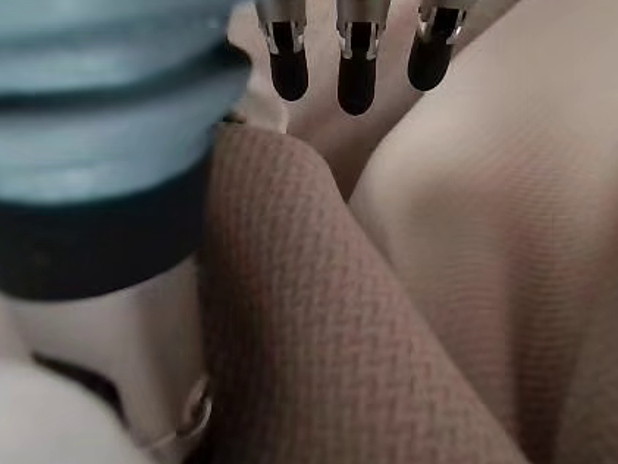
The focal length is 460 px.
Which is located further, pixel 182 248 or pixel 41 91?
pixel 182 248

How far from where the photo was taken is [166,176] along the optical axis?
0.062m

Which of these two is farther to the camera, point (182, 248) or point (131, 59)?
point (182, 248)

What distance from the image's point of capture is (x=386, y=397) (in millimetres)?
65

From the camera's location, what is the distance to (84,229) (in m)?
0.061

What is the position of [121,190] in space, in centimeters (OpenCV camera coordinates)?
(-2.5, -0.5, 6.0)

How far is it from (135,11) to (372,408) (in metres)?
0.057

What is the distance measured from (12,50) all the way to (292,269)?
0.046 meters

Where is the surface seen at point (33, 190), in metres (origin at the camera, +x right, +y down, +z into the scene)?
(-0.034, -0.005, 0.056)

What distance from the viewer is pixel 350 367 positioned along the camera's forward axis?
0.220 feet

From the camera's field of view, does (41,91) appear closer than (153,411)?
Yes

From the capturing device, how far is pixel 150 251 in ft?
0.224

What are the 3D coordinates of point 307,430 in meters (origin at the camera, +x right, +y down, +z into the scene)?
(0.000, 0.028, 0.067)

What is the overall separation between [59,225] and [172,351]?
0.028 metres

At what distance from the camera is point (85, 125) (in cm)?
5.3

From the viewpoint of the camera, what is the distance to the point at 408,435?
0.207 ft

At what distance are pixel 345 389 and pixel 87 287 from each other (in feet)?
0.131

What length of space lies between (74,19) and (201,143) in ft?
0.073

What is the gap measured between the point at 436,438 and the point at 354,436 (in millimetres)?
11

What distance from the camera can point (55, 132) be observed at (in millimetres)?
52

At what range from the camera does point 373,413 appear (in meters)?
0.065
